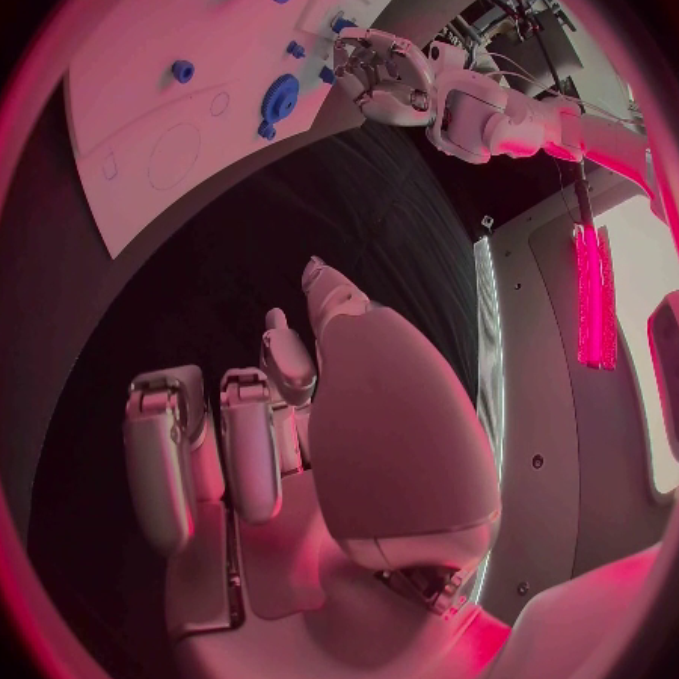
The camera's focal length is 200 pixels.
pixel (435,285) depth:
4.9 feet
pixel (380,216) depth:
4.0 feet
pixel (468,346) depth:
5.4 feet
